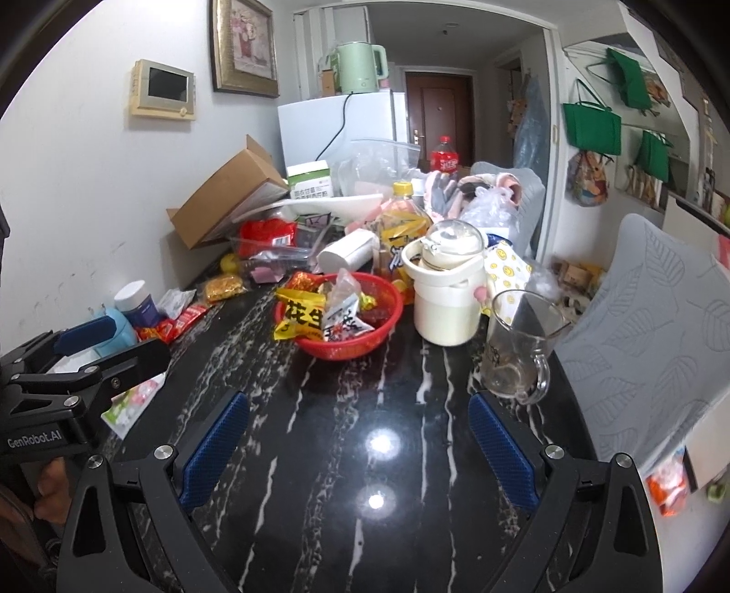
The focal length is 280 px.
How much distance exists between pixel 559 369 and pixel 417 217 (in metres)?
0.306

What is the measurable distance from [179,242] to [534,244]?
215.0 cm

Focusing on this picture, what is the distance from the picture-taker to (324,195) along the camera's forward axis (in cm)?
78.0

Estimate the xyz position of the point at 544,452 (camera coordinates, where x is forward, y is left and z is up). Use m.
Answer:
(0.065, -0.057, -0.044)

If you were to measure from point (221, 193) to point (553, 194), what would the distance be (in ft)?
6.486

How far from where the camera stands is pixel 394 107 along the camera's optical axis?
2.830ft

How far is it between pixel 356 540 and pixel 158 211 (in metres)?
0.716

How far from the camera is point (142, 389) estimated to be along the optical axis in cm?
33.5

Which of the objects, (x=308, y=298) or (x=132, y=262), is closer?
(x=308, y=298)

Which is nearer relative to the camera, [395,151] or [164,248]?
[164,248]

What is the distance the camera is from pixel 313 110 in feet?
2.881

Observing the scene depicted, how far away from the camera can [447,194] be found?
2.234 ft

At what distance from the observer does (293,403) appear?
0.327 m

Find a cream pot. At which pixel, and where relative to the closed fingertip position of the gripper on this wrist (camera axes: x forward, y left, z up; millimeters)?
(445, 287), offset (184, -98, 65)

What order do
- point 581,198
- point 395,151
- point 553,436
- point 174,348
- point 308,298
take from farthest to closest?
point 581,198, point 395,151, point 174,348, point 308,298, point 553,436

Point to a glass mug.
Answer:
[515,346]

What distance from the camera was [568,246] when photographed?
5.331ft

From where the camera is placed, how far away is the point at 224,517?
0.202 m

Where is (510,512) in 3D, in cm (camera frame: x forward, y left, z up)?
(18.7, -14.4, -19.1)
